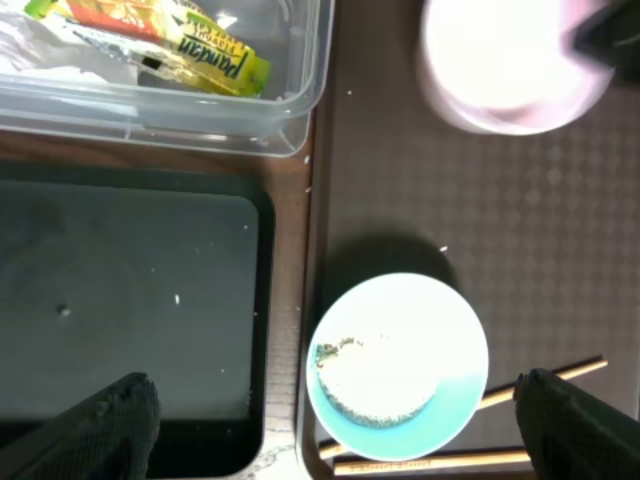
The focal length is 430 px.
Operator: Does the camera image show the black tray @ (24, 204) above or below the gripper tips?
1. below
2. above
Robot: 2
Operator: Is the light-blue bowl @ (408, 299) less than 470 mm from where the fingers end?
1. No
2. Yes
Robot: 2
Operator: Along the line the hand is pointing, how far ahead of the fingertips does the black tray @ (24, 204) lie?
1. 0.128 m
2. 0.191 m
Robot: 2
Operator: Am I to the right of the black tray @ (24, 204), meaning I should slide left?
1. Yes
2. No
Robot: 1
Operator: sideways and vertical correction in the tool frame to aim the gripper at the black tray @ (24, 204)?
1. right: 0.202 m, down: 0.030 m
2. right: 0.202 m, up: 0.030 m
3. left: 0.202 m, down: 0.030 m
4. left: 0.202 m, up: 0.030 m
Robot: 3
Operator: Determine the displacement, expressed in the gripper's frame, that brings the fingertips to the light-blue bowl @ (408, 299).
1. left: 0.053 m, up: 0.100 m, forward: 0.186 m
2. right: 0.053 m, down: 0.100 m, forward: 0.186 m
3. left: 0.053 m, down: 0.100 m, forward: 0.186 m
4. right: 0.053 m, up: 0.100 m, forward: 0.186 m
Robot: 2
